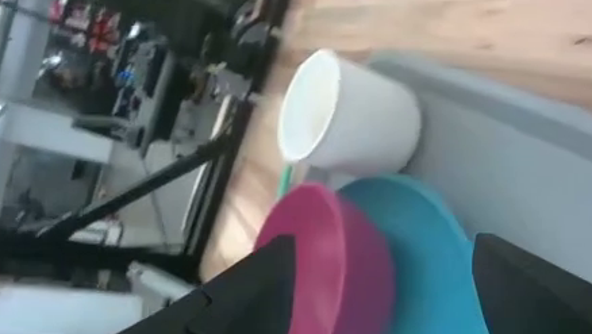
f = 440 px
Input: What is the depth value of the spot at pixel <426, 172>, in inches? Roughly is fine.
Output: 13 in
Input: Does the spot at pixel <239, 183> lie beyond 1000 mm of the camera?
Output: no
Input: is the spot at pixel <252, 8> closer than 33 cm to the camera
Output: no
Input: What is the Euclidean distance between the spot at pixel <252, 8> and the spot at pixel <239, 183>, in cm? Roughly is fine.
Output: 32 cm
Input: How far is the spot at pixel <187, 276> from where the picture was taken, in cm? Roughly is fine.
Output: 75 cm
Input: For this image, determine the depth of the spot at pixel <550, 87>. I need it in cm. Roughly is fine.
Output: 26 cm
